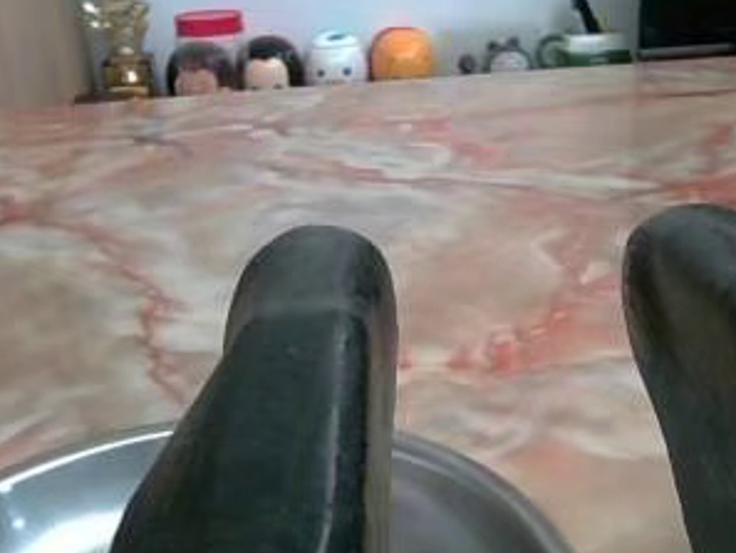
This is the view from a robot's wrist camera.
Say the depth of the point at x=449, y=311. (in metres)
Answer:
I'd estimate 0.459 metres.
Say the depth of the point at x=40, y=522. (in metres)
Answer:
I'd estimate 0.292 metres.
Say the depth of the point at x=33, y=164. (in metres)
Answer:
I'd estimate 0.747 metres.
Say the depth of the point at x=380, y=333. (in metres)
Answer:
I'd estimate 0.086 metres.
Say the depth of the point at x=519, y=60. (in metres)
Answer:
I'd estimate 1.575 metres.
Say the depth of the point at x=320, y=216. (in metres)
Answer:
I'd estimate 0.591 metres.
